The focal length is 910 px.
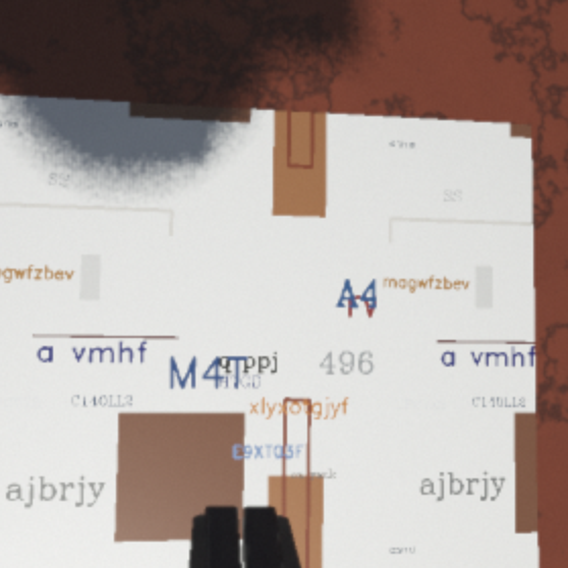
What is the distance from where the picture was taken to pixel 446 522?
0.31 meters

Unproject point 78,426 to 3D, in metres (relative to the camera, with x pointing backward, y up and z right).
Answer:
(-0.276, -0.043, -0.062)

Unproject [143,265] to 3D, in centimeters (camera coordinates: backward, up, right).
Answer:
(-28.1, 0.6, -4.3)

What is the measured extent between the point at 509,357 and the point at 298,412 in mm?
74

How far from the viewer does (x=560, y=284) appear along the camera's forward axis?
0.32 metres

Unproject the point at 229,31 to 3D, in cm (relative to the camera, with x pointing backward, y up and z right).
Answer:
(-28.7, 8.1, -1.7)

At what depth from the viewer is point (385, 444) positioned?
11.85 inches

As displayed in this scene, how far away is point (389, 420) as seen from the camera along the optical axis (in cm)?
30.1

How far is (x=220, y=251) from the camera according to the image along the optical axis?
0.942 feet

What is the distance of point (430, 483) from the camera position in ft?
1.00

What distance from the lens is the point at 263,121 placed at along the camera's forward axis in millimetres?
290

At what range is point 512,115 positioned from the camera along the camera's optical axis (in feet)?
1.02

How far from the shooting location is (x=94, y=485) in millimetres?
278
